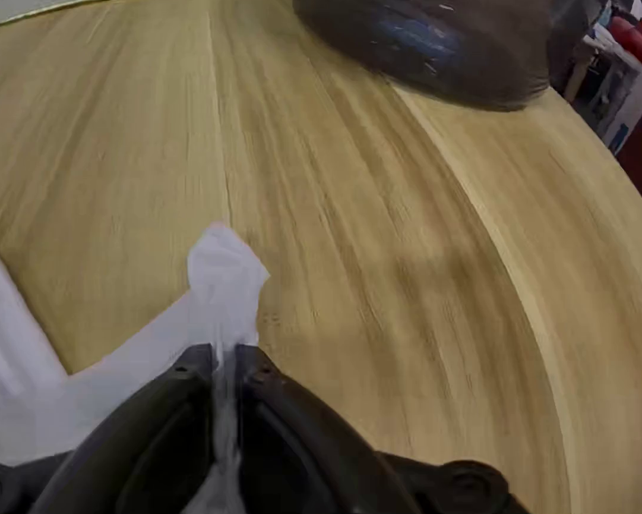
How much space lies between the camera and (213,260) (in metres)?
0.139

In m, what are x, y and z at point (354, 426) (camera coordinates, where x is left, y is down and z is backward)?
(-0.015, 0.063, -0.119)

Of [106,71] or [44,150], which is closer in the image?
[44,150]

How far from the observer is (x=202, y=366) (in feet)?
0.300

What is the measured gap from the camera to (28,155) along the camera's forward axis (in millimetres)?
149

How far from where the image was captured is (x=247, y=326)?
0.411ft

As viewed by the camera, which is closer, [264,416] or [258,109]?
[264,416]

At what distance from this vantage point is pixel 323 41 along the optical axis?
0.276m

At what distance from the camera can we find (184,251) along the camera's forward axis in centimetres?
14.0

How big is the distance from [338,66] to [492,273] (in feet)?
0.649

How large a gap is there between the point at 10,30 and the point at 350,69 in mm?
472

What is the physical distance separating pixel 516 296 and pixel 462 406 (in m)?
0.066

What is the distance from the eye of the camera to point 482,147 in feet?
0.742

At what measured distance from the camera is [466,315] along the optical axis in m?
0.152

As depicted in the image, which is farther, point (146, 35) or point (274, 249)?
point (146, 35)

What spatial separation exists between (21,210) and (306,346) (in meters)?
0.164

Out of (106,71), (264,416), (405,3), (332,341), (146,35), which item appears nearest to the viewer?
(264,416)

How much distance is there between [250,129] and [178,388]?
0.160 m

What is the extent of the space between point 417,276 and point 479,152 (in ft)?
0.404

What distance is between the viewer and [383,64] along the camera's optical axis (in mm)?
243

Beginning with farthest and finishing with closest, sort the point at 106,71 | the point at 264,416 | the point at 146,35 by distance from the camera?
the point at 146,35, the point at 106,71, the point at 264,416

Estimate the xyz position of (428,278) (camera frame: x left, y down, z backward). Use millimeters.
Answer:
(-52, 11, -159)

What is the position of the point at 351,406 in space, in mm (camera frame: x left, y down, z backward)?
(-14, 56, -123)
